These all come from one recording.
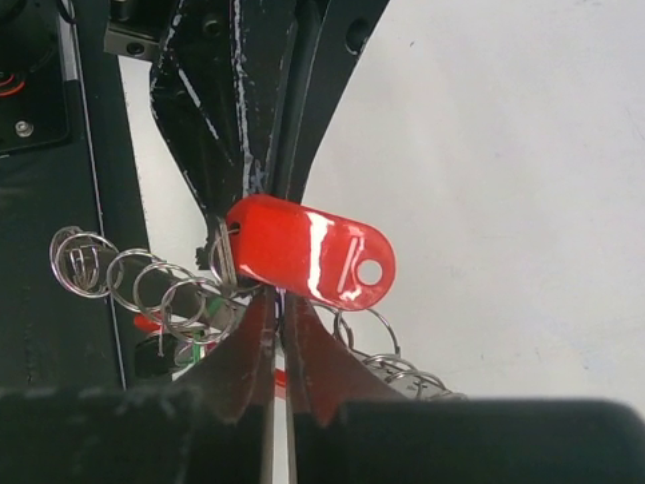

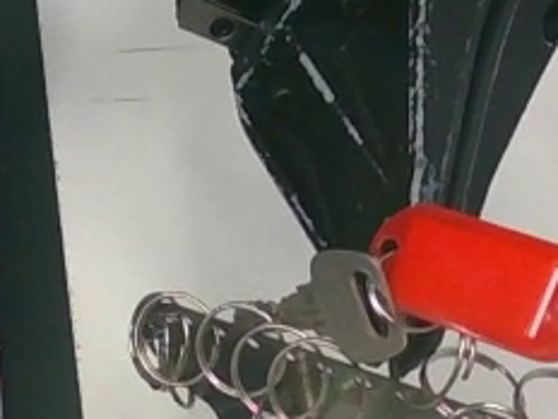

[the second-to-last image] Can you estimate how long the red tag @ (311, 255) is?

Somewhere around 1.9 inches.

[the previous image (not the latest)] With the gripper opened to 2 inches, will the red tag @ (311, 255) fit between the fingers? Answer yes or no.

yes

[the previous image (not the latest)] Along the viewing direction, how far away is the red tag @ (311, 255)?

Roughly 5.3 inches.

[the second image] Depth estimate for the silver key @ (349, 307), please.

Roughly 7.5 inches from the viewpoint.

